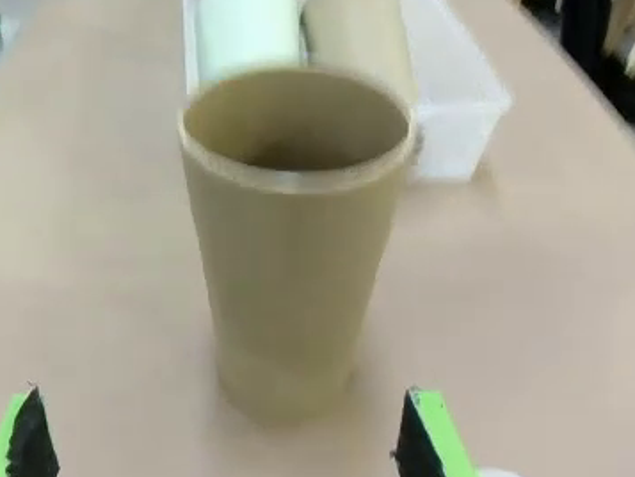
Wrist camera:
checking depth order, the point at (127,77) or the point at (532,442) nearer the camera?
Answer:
point at (532,442)
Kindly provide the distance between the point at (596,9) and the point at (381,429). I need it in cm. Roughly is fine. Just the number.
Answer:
197
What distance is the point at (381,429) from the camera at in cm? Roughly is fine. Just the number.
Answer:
31
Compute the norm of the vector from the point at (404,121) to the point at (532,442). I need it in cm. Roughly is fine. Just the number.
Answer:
18
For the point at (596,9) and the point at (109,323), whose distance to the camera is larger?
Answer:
point at (596,9)
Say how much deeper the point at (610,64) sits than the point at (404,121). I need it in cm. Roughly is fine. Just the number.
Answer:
194
